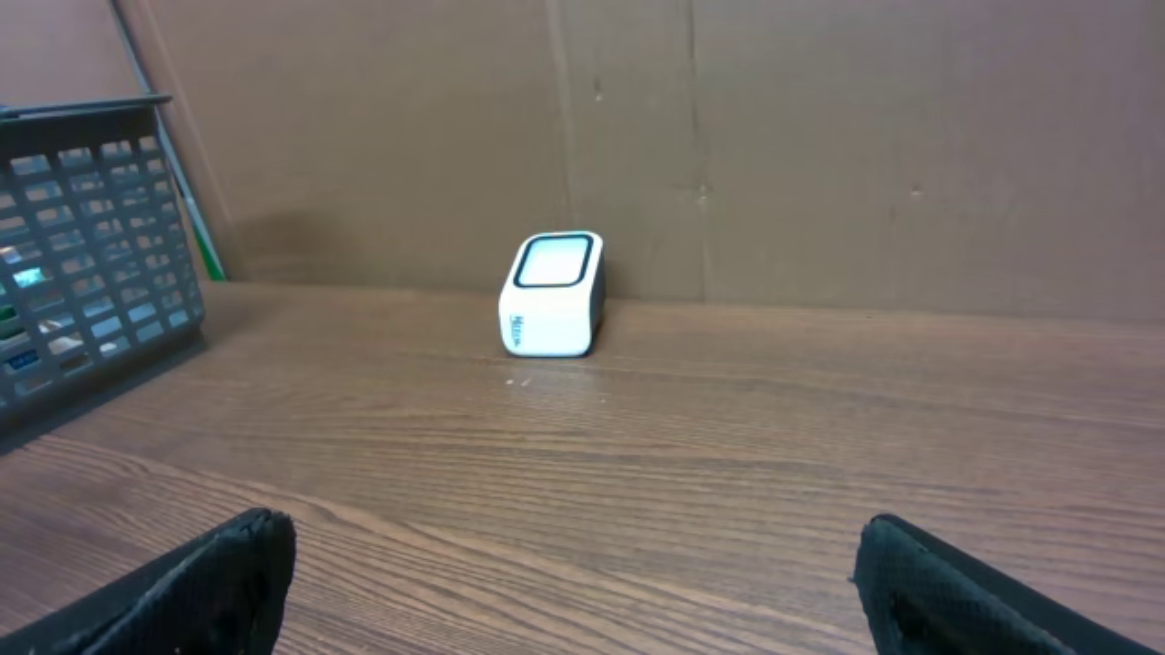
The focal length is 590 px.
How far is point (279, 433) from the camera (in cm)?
50.4
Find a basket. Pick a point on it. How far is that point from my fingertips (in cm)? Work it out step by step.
Where the fingertips would meet: at (575, 542), depth ≈ 9.5 cm
Basket: at (99, 284), depth ≈ 57.2 cm
Forward = object depth - fingertip depth = 57.2 - 9.5 = 47.7 cm
Right of the fingertips ≈ -46.7 cm
Down from the fingertips ≈ -7.5 cm
Straight-line distance = √(forward² + right² + down²) = √(47.7² + (-46.7)² + (-7.5)²) = 67.2 cm
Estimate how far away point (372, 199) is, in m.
0.788
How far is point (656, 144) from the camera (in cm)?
59.1
